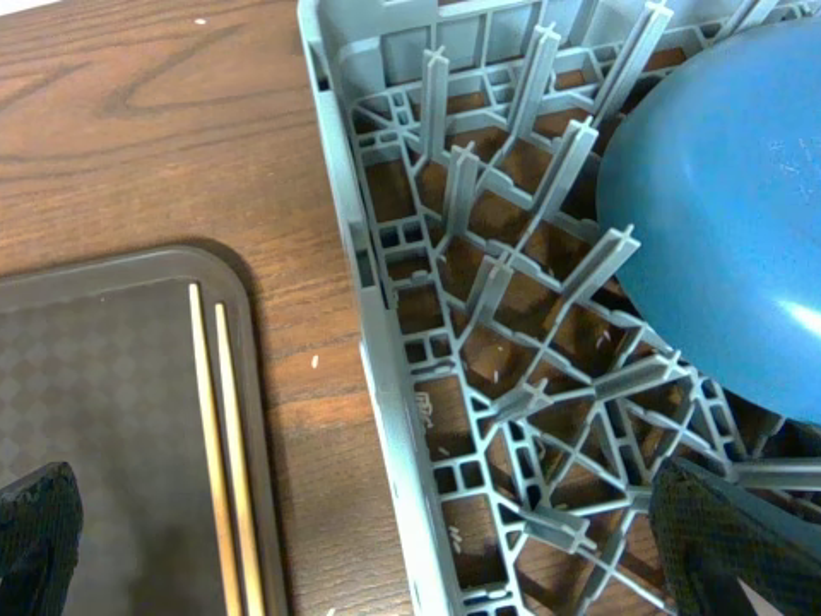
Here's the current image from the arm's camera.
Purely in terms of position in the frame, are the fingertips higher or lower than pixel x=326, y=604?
Higher

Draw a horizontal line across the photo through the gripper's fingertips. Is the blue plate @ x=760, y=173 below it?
No

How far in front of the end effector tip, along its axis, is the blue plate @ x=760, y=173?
15.0 centimeters

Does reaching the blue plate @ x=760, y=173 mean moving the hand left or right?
Right

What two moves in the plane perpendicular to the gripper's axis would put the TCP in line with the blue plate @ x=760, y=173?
Right 15.5 centimeters, then up 2.8 centimeters

